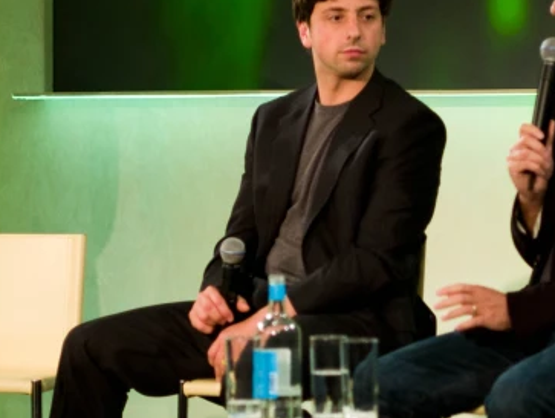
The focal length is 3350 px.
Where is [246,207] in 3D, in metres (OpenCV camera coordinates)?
(-0.07, 0.00, 7.98)

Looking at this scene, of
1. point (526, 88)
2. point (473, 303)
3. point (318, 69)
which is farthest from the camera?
point (526, 88)

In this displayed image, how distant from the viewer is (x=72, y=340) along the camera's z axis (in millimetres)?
7497

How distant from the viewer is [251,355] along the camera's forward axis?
5619 mm

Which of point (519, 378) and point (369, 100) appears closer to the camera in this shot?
point (519, 378)

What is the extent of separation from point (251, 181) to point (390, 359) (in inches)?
45.1

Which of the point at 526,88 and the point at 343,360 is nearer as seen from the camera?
the point at 343,360

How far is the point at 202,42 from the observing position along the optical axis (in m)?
10.4

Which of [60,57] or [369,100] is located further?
[60,57]

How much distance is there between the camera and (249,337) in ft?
18.7

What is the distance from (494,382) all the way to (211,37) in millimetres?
3984

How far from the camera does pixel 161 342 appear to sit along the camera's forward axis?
24.5 feet

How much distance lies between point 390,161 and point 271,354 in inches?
74.1

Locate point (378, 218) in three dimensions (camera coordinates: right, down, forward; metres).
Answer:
(0.22, 0.02, 7.40)

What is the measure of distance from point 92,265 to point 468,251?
5.22 feet

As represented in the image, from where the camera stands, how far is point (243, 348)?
563 cm

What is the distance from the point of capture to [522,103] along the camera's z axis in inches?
385

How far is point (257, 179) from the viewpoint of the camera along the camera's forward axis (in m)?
7.86

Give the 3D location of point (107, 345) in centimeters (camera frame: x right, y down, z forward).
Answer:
(-38, 30, 742)

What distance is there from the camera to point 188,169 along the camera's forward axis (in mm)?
10733

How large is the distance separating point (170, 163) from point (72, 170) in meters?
0.43

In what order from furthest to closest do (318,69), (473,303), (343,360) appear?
1. (318,69)
2. (473,303)
3. (343,360)

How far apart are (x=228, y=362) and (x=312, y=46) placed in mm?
2333
